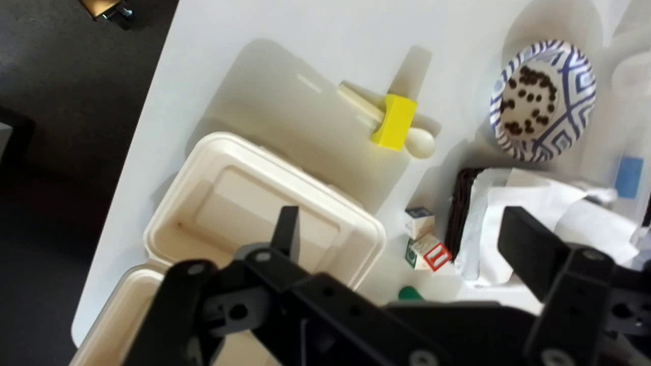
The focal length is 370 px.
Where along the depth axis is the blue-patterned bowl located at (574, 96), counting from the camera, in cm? 49.0 centimeters.
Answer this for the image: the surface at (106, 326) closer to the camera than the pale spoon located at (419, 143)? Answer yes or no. Yes.
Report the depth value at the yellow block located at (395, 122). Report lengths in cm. 42.5 centimeters.
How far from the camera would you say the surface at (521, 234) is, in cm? 14.3 centimeters.
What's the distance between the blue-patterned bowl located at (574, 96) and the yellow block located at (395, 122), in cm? 25.9 centimeters.
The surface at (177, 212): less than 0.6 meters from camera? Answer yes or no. Yes.
